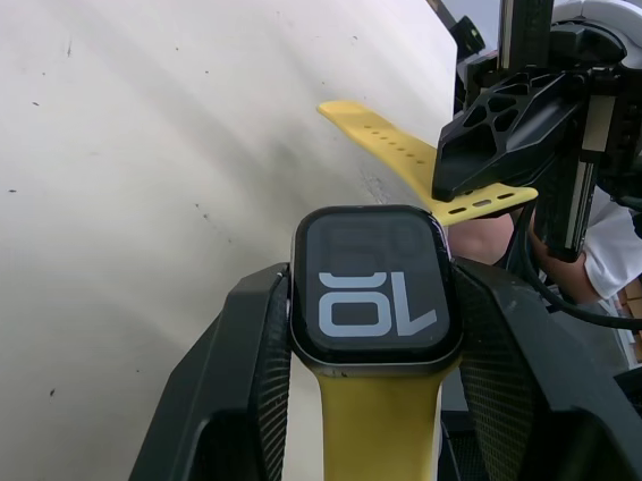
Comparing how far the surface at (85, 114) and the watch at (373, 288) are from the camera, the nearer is the watch at (373, 288).
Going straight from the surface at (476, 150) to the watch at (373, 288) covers 63 mm.
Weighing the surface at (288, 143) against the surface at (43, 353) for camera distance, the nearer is the surface at (43, 353).
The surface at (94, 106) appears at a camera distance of 140 mm.
